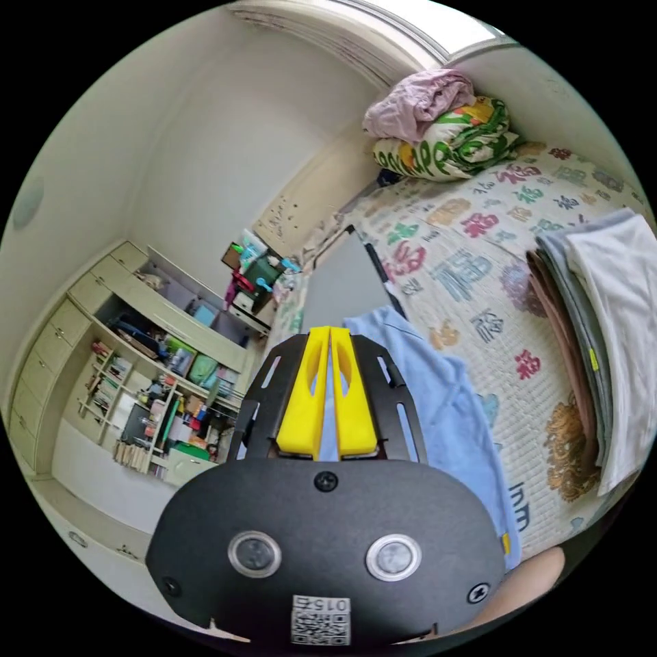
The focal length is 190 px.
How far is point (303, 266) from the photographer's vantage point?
1.76m

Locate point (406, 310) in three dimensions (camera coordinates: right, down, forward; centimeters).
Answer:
(21.9, -6.9, 52.6)

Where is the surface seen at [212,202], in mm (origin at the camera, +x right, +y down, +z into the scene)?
(-1396, -1572, 1740)

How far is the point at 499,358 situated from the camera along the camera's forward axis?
0.931 ft

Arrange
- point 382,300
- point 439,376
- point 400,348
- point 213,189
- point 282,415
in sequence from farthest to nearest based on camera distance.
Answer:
point 213,189 → point 382,300 → point 400,348 → point 439,376 → point 282,415

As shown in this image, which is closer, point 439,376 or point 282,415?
point 282,415

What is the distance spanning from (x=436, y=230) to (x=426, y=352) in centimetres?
52.4

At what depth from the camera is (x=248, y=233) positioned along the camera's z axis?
2035mm

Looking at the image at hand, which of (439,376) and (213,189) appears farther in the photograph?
(213,189)

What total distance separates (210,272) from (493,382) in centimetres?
308.8

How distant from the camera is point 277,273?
219.4cm

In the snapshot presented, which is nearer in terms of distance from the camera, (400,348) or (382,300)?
(400,348)

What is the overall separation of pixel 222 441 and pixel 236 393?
0.78 metres

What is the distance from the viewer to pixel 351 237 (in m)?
1.19

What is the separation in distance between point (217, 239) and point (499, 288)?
276.4cm

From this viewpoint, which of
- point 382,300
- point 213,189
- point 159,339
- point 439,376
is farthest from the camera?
point 159,339

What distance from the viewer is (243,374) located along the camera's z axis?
8.972 ft

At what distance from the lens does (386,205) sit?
1.11m

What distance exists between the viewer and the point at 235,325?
3185mm

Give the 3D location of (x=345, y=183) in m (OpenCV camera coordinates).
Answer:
(0.158, -1.536, 1.617)

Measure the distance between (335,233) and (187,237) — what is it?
2.04 meters

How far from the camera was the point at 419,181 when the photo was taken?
38.33 inches

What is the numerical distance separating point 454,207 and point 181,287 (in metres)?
3.62
